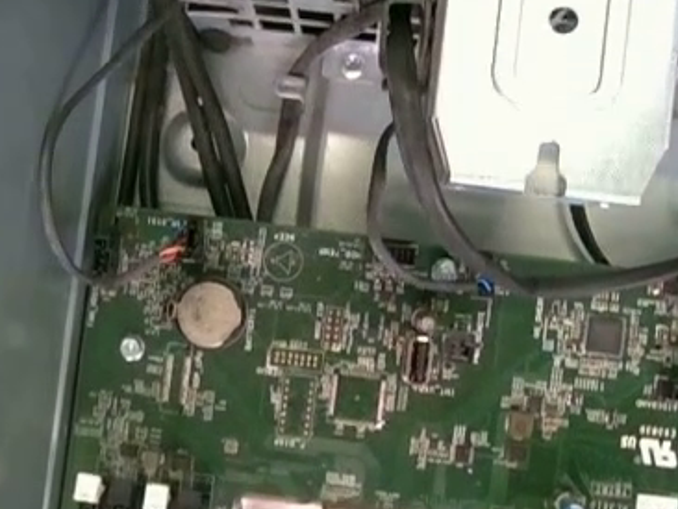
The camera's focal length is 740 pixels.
Depth to pixel (x=134, y=74), please. Report lengths in mm. Answer in a sentence.
The depth of pixel (x=134, y=74) is 246 mm.
distance camera pixel (x=99, y=502)
Report lengths in mm. Answer in a sentence.
In camera coordinates, pixel (x=99, y=502) has a depth of 219 mm.
Determine the distance from pixel (x=558, y=13) to pixel (x=547, y=243). Report lengths in mm. Answer in a sentence.
Going straight from pixel (x=558, y=13) to pixel (x=547, y=243) covers 107 mm.
Which would the camera see as farther away: pixel (x=558, y=13) or pixel (x=89, y=311)? Answer in a sentence.
Of the two, pixel (x=558, y=13) and pixel (x=89, y=311), the farther is pixel (x=89, y=311).
Would you say pixel (x=547, y=243) lies more than 400 mm from where the camera is? Yes or no?
no
